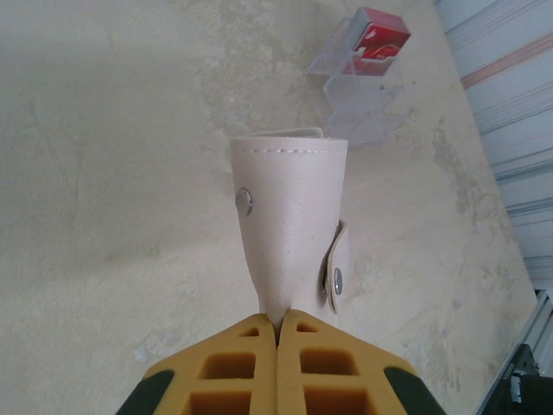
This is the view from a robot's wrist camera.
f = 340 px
Can you tell me which is farther away, point (322, 258) or point (485, 354)?
Answer:
point (485, 354)
Can you tell me which is farther away, point (346, 349) or point (469, 24)?
Answer:
point (469, 24)
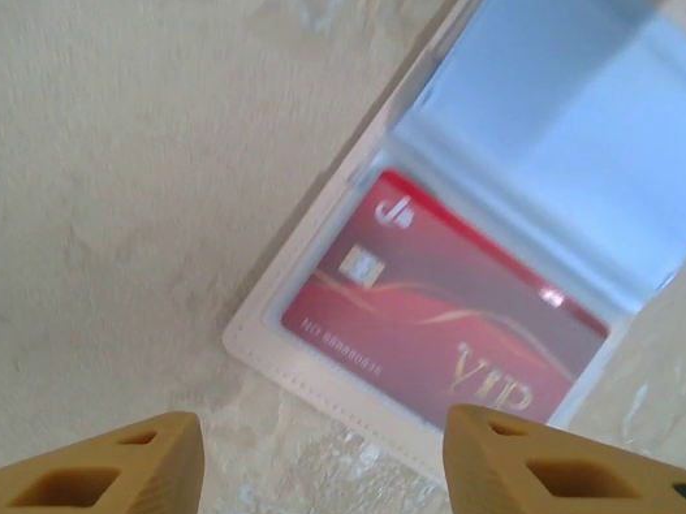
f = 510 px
Can you tell me which is farther away, point (165, 495) or point (674, 69)?
Answer:
point (674, 69)
Can you tell me which is farther away, point (4, 478) or point (0, 327)?
Answer:
point (0, 327)
